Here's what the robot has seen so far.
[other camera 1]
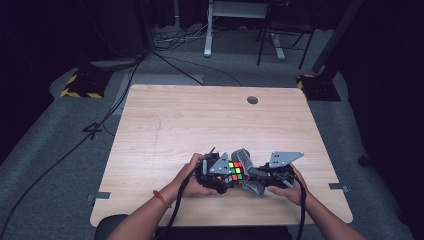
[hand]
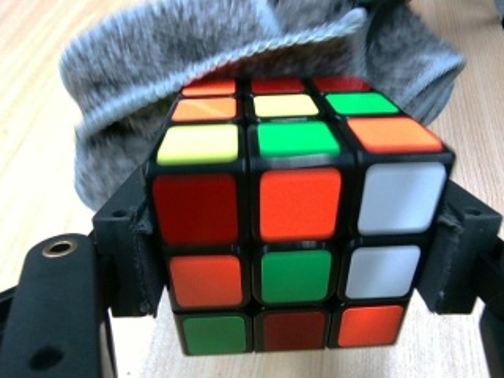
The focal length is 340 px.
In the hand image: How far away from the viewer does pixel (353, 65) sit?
11.3 centimeters
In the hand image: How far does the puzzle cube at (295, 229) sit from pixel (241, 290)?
2.1 centimeters
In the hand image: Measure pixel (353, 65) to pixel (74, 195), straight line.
18.5 centimeters
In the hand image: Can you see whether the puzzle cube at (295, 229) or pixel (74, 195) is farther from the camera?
Pixel (74, 195)
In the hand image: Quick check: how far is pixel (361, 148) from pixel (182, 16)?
8.2 centimeters
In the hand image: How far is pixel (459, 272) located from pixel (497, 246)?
1.0 centimeters
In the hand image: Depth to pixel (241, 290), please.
8.2 centimeters
